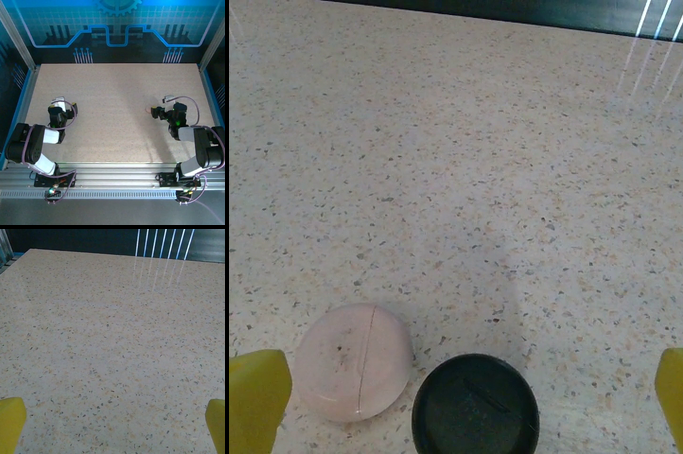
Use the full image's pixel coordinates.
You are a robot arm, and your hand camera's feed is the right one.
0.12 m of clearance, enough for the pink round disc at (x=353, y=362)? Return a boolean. True
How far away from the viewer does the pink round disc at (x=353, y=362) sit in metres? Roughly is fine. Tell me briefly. It's 0.15 m away.
